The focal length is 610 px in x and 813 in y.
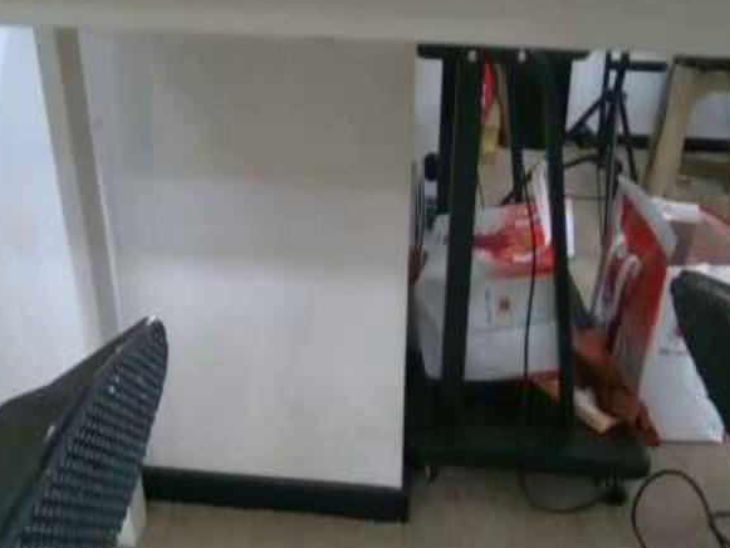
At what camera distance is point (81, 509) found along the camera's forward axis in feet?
0.27

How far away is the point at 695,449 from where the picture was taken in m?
1.18

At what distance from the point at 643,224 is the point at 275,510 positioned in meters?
0.81

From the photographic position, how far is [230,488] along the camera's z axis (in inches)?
39.55

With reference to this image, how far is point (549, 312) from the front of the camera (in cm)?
104.4

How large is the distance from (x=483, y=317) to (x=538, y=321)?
9.3 cm

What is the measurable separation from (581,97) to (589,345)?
69.79 inches

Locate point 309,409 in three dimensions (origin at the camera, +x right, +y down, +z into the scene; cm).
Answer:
(-8.4, 15.8, 95.5)

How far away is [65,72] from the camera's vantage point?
70.9cm

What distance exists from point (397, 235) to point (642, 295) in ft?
1.81

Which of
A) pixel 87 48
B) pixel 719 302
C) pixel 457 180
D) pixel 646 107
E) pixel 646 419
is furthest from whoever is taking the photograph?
pixel 646 107

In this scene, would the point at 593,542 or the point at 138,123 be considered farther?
the point at 593,542

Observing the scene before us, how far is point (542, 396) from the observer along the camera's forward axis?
1.14m

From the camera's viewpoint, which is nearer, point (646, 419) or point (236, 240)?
point (236, 240)

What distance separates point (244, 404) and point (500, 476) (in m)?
0.46

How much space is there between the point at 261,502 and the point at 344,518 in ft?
0.45

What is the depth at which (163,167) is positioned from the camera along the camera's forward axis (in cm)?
85.0

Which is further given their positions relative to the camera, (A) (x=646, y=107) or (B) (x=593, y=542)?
(A) (x=646, y=107)

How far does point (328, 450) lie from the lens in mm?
977

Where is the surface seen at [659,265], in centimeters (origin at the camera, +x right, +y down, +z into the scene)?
(52.7, -1.0, 109.4)

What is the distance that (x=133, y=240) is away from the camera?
88.7 centimetres

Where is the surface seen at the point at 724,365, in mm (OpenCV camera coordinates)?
(60, 12, 103)

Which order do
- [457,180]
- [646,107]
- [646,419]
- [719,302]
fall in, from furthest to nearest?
[646,107], [646,419], [457,180], [719,302]
